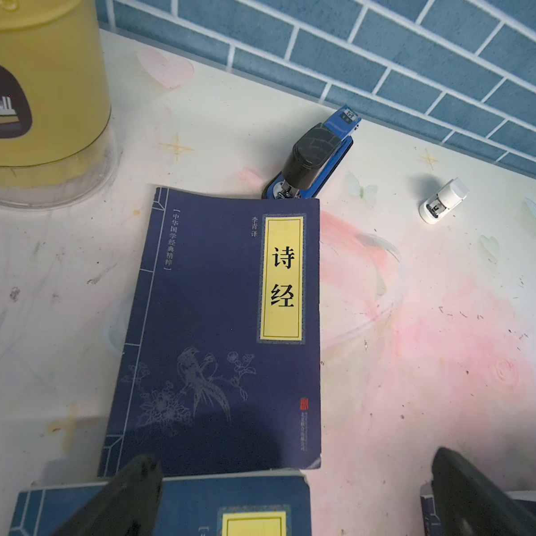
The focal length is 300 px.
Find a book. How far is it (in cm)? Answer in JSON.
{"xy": [217, 397], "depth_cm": 19.4}
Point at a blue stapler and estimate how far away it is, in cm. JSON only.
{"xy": [321, 148], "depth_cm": 24.6}
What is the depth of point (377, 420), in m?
0.24
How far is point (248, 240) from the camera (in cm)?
23.2
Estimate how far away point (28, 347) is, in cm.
17.7
